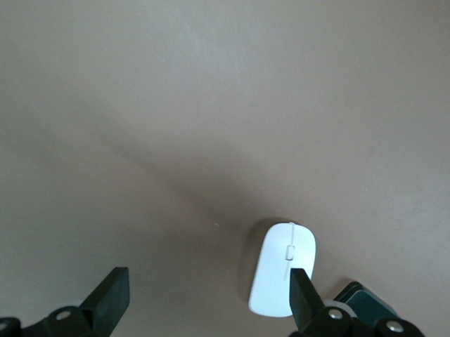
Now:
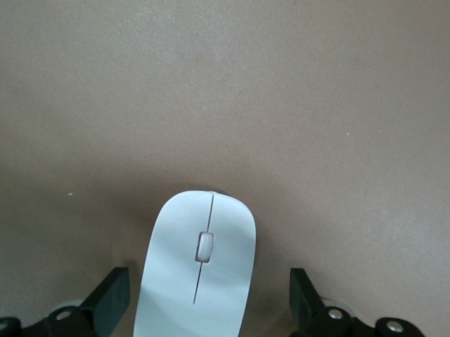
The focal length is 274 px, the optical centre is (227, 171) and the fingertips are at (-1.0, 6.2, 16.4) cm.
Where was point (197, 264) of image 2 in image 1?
[286, 261]
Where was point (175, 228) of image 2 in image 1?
[274, 243]
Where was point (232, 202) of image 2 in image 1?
[303, 229]
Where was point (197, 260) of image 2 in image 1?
[286, 259]
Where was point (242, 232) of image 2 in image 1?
[309, 246]
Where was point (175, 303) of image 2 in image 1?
[274, 281]
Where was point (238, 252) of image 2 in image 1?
[307, 255]
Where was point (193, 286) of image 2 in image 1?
[284, 272]
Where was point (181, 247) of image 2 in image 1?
[277, 252]
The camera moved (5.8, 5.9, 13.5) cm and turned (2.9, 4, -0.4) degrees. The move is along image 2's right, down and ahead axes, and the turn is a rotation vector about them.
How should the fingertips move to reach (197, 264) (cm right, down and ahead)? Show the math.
Match in image 1: (286, 261)
Lens distortion: small
Corrected for the turn = (286, 261) rotated by (-2.9, -4, 0.4) degrees = (266, 276)
Disparity in x = 266 − 197 = 69 px
Pixels from centre = 266 − 227 = 39 px
Depth = (focal length × move right − pixels from centre × move ahead) ÷ disparity = (274 × 5.8 − 39 × 13.5) ÷ 69 = (1589.2 − 526.5) ÷ 69 = 1062.7 ÷ 69 = 15.4 cm
Right of the camera = (x − centre x) × depth ÷ focal length = (197 − 227) × 15.4 ÷ 274 = -1.7 cm
Down from the camera = (y − centre y) × depth ÷ focal length = (264 − 171) × 15.4 ÷ 274 = 5.2 cm
From the fingertips = (right, down, depth) − fingertips = (-1.7, 5.2, 15.4) − (-1.0, 6.2, 16.4) = (-0.7, -1.0, -1.0) cm
If I closed now, would that point be between the fingertips? maybe
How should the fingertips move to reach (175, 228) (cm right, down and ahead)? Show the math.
Match in image 1: (274, 243)
Lens distortion: small
Corrected for the turn = (274, 243) rotated by (-2.9, -4, 0.4) degrees = (254, 258)
Disparity in x = 254 − 175 = 79 px
Pixels from centre = 254 − 227 = 27 px
Depth = (focal length × move right − pixels from centre × move ahead) ÷ disparity = (274 × 5.8 − 27 × 13.5) ÷ 79 = (1589.2 − 364.5) ÷ 79 = 1224.7 ÷ 79 = 15.5 cm
Right of the camera = (x − centre x) × depth ÷ focal length = (175 − 227) × 15.5 ÷ 274 = -2.9 cm
Down from the camera = (y − centre y) × depth ÷ focal length = (228 − 171) × 15.5 ÷ 274 = 3.2 cm
From the fingertips = (right, down, depth) − fingertips = (-2.9, 3.2, 15.5) − (-1.0, 6.2, 16.4) = (-1.9, -3.0, -0.9) cm
If I closed now, would that point be between the fingertips? no
